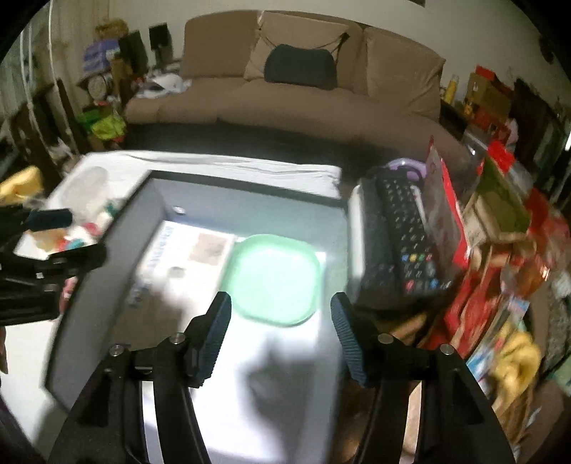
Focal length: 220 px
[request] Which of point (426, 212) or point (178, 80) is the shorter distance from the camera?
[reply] Point (426, 212).
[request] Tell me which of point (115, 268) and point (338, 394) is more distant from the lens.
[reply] Point (115, 268).
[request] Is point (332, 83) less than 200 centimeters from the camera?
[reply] Yes.
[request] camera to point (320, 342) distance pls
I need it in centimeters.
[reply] Approx. 25.2 centimeters.
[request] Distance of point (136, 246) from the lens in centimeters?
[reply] Approx. 27.1 centimeters.
